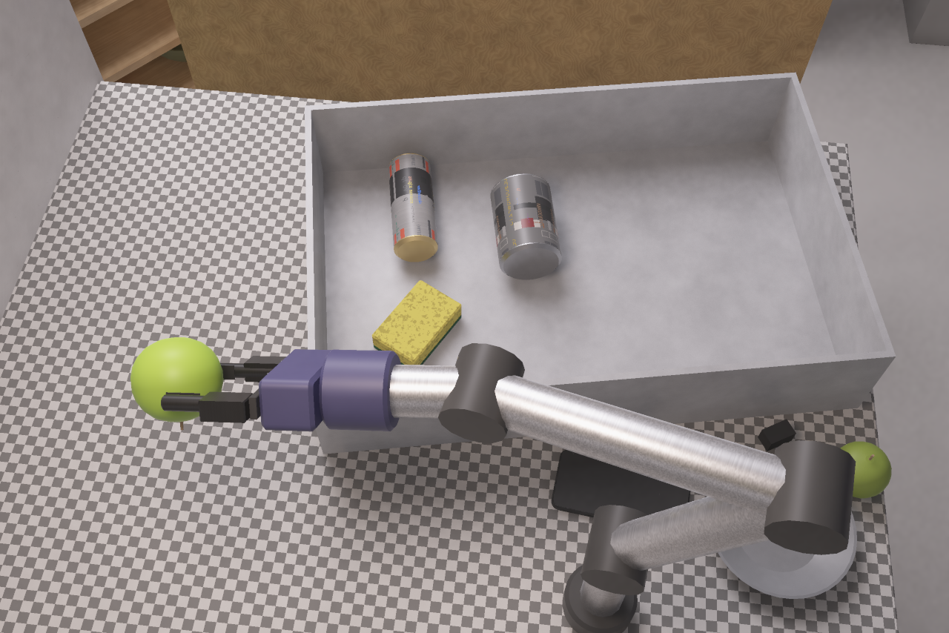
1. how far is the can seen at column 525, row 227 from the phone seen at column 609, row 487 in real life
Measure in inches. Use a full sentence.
The straight-line distance between the phone seen at column 609, row 487 and the can seen at column 525, row 227 is 12.3 in.
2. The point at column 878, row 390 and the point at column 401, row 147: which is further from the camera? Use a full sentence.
Of the point at column 878, row 390 and the point at column 401, row 147, the camera is farther from the point at column 878, row 390.
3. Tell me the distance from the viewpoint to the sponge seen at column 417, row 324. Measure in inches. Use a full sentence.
Along the camera's viewing axis, the sponge seen at column 417, row 324 is 46.1 in out.
